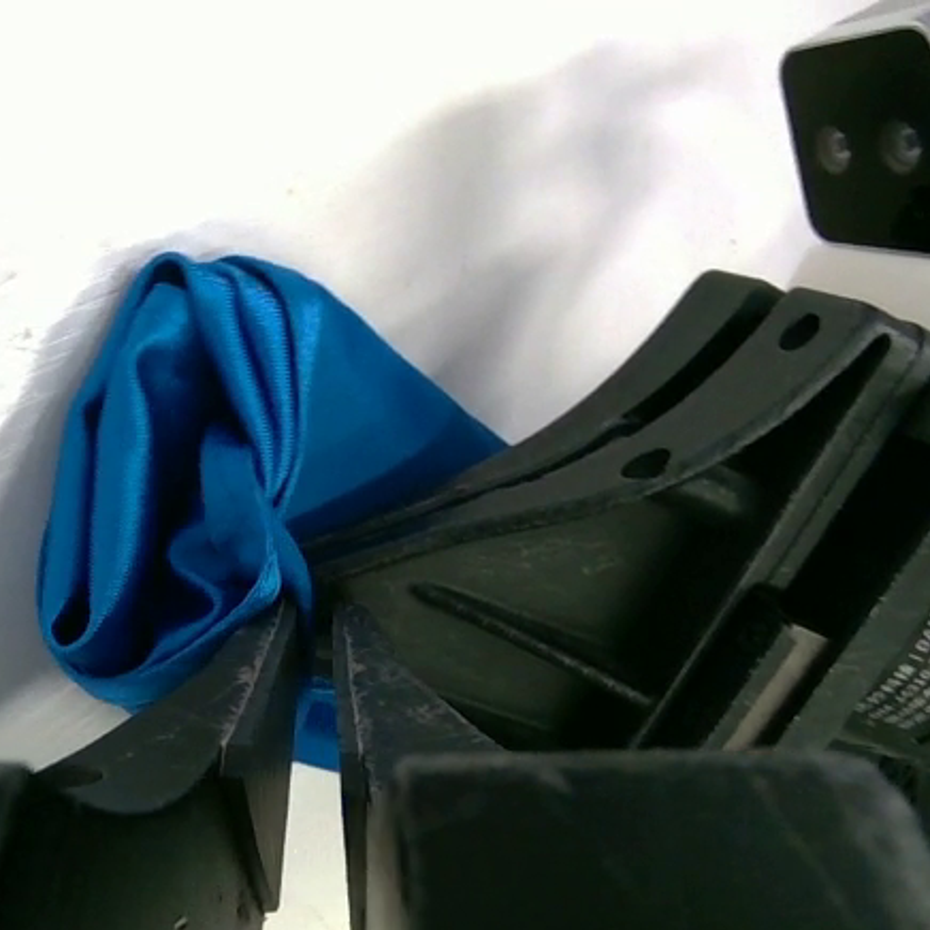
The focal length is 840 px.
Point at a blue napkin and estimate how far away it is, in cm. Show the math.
Pixel: (244, 421)
Edge pixels: (38, 598), (364, 322)
Size in pixels = √((364 - 38)² + (598 - 322)²) = 427 px
Real size ≈ 7.8 cm
Distance from the camera = focal length · real size / size in pixels = 840 · 7.8 / 427 = 15.3 cm
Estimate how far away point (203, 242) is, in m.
0.152
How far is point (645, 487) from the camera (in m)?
0.139
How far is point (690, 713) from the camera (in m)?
0.149
